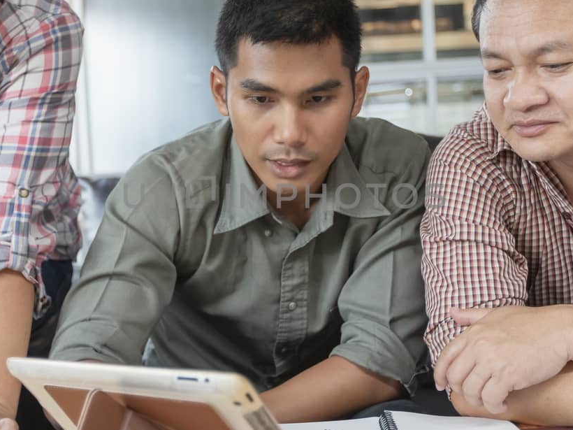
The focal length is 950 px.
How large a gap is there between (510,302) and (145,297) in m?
0.54

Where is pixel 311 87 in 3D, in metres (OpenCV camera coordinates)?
(0.04, -0.20, 1.47)

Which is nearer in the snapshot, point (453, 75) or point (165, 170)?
point (165, 170)

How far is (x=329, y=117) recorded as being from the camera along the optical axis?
149 cm

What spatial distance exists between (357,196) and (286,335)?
0.27 metres

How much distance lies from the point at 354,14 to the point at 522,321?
692 mm

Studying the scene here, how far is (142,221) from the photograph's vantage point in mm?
1501

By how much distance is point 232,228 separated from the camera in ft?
5.06

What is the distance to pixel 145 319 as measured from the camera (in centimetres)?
144

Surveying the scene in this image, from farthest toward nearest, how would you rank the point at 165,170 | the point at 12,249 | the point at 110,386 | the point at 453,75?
the point at 453,75 > the point at 165,170 > the point at 12,249 > the point at 110,386

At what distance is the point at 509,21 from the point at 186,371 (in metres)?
0.85

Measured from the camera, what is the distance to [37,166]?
4.55 ft

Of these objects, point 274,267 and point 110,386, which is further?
point 274,267

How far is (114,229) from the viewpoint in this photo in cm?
149

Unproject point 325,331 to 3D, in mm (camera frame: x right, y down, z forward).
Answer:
(68, 200, 1636)

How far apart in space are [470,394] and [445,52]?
4.10 meters

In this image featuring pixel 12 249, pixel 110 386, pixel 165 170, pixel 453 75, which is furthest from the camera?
pixel 453 75

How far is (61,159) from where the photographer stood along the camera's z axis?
1.46 meters

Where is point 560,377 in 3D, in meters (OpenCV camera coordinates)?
(0.31, 0.18, 1.07)

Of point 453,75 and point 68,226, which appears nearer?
point 68,226

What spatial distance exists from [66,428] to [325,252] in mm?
815

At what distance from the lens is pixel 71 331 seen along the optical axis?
4.54ft

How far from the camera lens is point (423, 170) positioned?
1.64m
